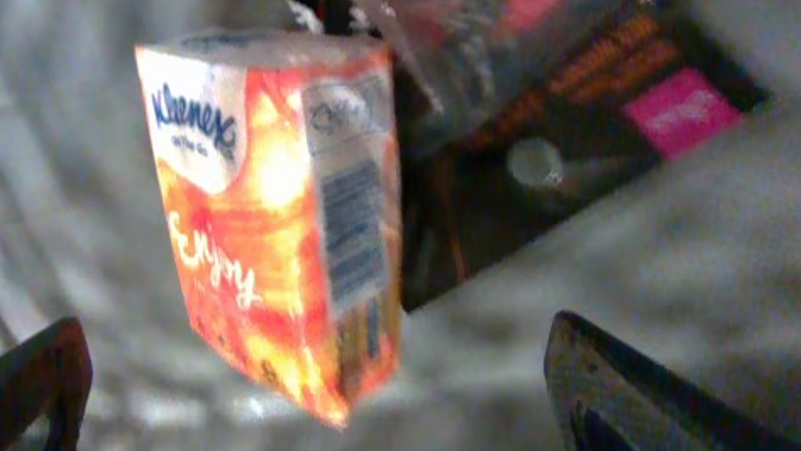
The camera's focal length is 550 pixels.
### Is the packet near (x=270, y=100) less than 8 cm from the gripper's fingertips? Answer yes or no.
yes

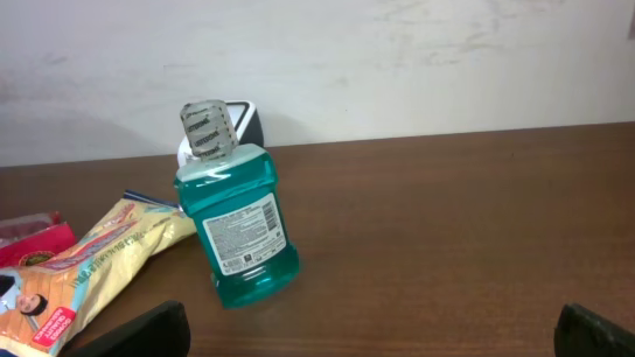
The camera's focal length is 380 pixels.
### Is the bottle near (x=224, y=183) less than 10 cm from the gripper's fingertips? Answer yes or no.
no

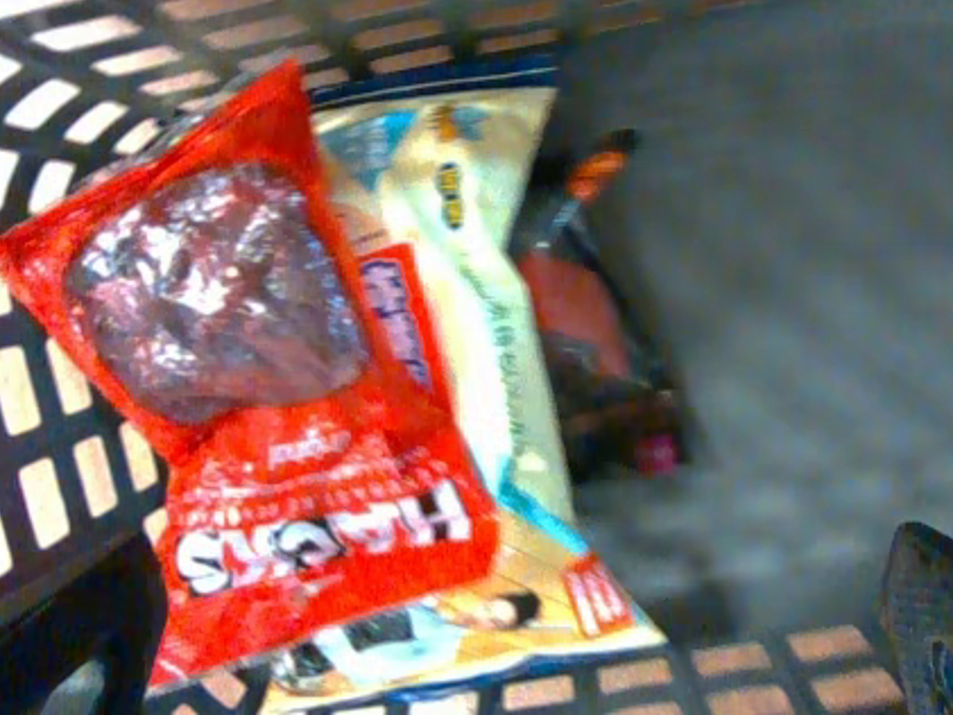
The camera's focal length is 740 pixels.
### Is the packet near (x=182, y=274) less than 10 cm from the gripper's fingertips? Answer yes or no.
no

